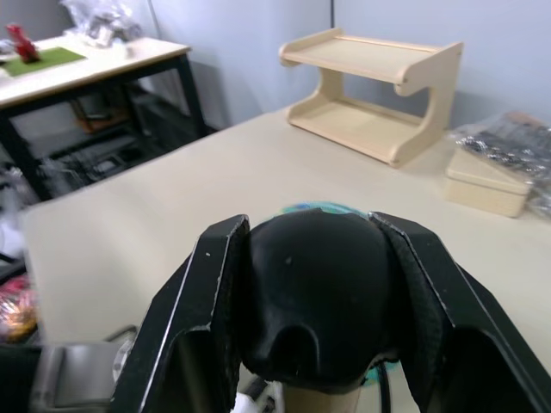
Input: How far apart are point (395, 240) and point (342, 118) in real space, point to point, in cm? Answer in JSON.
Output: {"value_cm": 76}
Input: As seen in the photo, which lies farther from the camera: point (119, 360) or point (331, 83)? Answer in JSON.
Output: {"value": "point (331, 83)"}
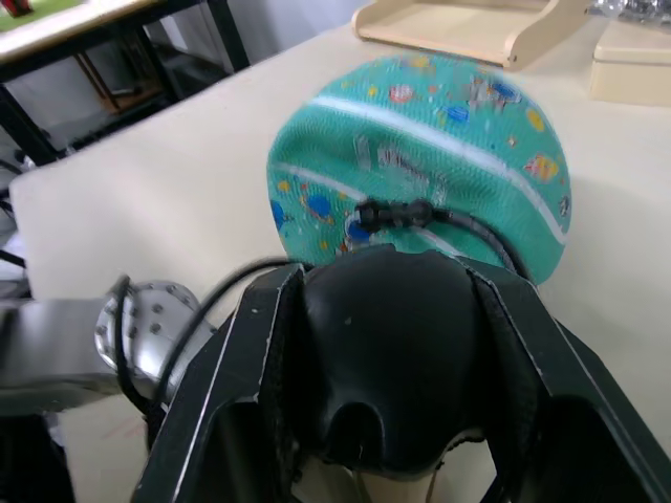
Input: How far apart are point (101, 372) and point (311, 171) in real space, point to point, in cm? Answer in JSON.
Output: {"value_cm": 17}
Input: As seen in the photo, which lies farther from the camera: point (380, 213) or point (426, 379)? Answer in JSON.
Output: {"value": "point (380, 213)"}
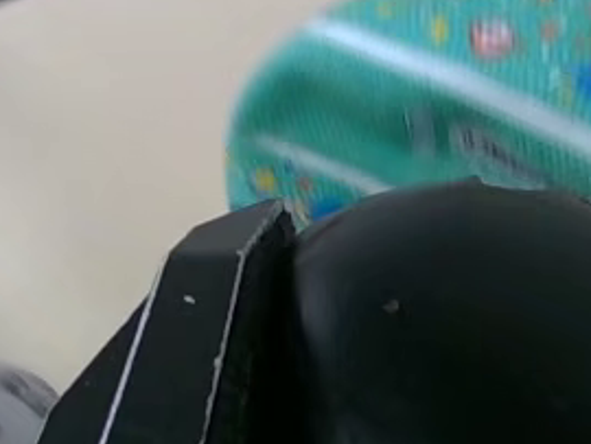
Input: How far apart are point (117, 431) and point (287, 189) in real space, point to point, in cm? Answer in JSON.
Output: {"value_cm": 22}
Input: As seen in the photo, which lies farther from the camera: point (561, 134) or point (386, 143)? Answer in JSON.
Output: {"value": "point (386, 143)"}
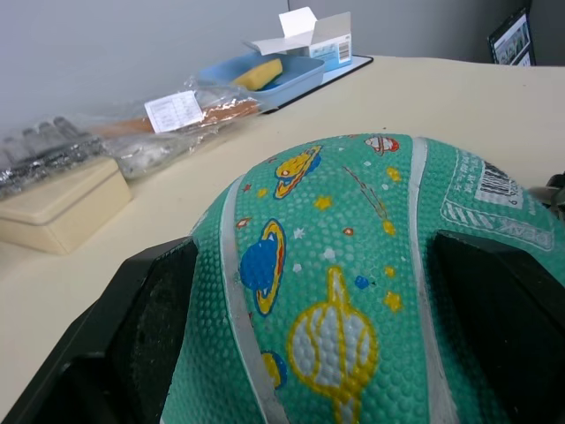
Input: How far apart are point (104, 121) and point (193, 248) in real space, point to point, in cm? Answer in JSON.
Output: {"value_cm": 48}
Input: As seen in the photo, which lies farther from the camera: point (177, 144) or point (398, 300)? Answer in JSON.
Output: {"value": "point (177, 144)"}
